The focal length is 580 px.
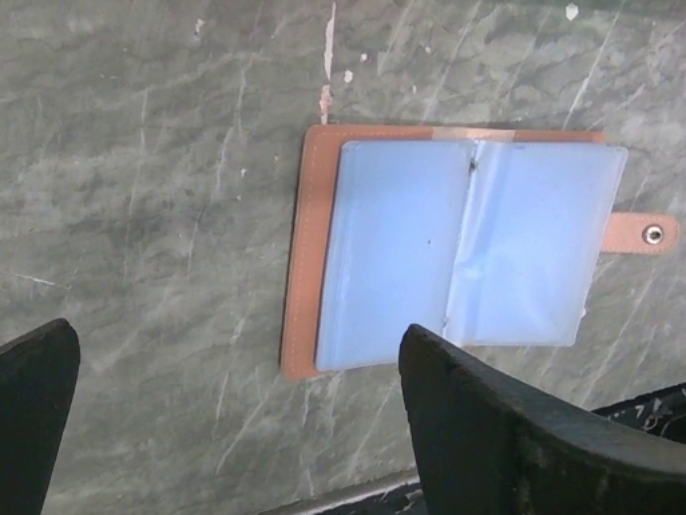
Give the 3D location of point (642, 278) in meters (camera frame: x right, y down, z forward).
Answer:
(0.171, 0.013, 0.360)

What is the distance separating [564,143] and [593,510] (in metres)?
0.22

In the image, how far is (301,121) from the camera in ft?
0.69

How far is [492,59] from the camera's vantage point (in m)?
0.25

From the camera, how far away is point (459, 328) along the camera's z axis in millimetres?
279

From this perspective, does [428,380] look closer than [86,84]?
Yes

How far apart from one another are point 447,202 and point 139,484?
0.17 m

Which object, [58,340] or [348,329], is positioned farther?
[348,329]

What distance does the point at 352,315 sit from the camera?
24.0 centimetres

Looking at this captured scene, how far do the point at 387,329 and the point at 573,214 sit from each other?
0.09 metres

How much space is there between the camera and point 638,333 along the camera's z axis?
379 millimetres

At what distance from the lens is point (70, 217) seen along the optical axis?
6.92 inches

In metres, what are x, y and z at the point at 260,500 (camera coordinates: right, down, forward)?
(-0.039, 0.112, 0.262)

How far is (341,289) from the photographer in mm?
233

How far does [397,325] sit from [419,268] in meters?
0.03

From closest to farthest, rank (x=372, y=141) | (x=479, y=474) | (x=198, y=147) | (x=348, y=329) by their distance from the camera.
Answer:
(x=479, y=474)
(x=198, y=147)
(x=372, y=141)
(x=348, y=329)

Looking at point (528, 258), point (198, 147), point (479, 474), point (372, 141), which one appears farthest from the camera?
point (528, 258)

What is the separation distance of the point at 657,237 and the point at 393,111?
180 mm

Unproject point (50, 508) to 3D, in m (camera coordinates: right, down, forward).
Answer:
(-0.112, 0.097, 0.206)

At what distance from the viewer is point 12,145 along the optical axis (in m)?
0.16

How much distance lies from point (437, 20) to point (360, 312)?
0.12 metres

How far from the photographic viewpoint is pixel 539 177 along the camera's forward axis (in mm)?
256

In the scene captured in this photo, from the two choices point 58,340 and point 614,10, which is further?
point 614,10
